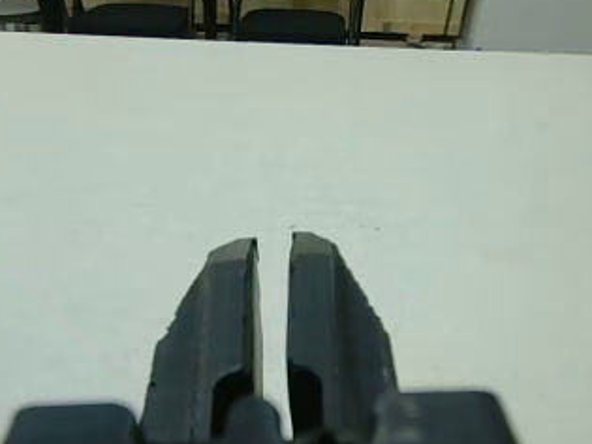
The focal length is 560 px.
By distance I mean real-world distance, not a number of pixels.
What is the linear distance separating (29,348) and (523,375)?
18.7 cm

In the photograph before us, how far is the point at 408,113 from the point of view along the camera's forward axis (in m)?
0.45

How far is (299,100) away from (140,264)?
0.833ft

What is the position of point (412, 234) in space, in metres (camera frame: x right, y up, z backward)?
(0.060, -0.007, -0.294)

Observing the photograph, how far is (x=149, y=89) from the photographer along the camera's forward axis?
0.48 metres

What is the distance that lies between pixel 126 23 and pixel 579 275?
210.1cm

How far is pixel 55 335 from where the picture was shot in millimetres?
211

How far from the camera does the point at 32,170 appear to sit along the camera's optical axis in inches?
13.24

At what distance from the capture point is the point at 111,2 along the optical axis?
7.731 feet

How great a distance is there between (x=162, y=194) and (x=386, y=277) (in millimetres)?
137

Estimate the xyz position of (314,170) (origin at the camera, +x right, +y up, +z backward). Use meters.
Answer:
(0.012, 0.032, -0.356)

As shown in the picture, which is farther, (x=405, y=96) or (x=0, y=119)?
(x=405, y=96)

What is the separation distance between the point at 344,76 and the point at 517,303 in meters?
0.33

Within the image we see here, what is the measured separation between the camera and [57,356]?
0.661 feet

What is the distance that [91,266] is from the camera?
0.830ft

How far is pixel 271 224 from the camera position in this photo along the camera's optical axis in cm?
29.4

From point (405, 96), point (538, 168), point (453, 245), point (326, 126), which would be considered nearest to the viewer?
point (453, 245)

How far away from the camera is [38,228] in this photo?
0.28 m

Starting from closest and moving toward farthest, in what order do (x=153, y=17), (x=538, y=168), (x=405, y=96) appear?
(x=538, y=168)
(x=405, y=96)
(x=153, y=17)

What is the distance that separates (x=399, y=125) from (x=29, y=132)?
0.27m

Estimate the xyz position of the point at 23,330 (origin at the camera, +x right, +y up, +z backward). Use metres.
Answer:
(-0.108, -0.043, -0.212)

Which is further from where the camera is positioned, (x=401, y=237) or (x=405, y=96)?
(x=405, y=96)
